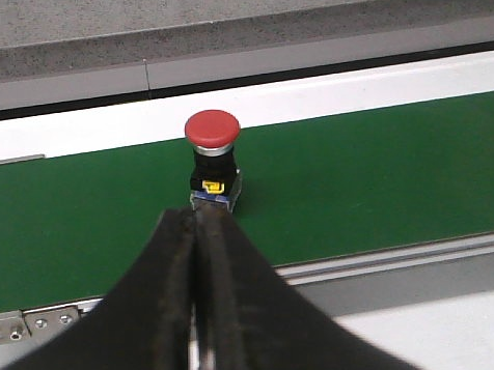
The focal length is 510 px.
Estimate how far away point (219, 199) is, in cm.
36.0
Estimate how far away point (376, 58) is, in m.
0.643
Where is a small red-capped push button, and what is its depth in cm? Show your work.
Position in the image: (210, 127)
Edges: (185, 129), (239, 129)
Apparent span = 239 - 185 = 54 px
Physical span ≈ 3.6 cm
Depth = focal length × physical span / apparent span = 510 × 3.6 / 54 = 34.0 cm
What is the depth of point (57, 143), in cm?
57.2
